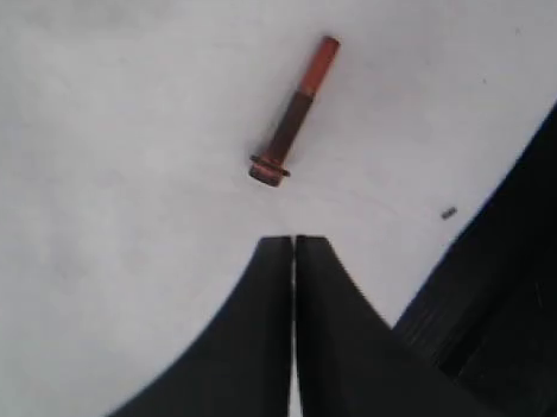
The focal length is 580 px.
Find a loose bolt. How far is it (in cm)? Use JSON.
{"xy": [293, 108], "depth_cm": 27.9}
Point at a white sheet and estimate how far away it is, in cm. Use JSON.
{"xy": [87, 102], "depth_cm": 27.3}
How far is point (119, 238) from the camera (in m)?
0.286
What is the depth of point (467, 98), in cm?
30.2
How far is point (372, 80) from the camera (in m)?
0.292
